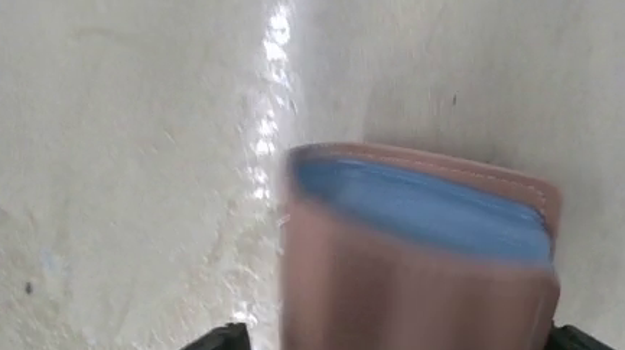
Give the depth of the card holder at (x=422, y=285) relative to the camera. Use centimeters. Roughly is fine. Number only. 13
